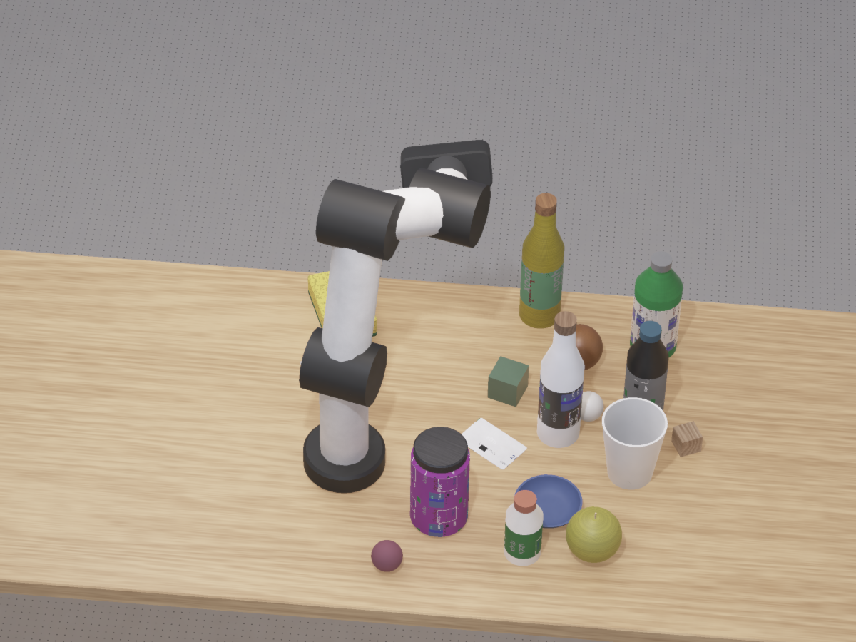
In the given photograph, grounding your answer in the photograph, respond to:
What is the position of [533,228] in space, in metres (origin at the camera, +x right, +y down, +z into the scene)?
(0.149, -0.130, 4.322)

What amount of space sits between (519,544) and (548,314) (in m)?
0.443

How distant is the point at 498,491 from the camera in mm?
4222

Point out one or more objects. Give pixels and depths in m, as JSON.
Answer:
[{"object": "ball", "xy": [386, 556], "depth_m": 4.092}, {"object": "block", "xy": [687, 439], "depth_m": 4.249}]

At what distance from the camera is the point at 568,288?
5349 millimetres

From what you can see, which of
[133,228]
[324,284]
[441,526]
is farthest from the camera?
[133,228]

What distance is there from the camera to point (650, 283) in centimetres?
429.8

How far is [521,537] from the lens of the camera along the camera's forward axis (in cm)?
408.8

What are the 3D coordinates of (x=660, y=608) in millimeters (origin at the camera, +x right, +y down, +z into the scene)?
(310, 383, 4086)

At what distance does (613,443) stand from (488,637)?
76.7 cm

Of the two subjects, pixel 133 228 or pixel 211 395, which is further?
pixel 133 228

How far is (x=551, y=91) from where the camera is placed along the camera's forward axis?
5.694m

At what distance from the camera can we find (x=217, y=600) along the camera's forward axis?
4.094m

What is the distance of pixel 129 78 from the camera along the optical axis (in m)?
5.704

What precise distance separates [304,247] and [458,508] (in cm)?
136.3

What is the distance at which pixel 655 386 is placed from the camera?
13.893 ft

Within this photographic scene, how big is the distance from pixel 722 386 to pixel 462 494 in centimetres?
46.8

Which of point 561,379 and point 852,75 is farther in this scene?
point 852,75
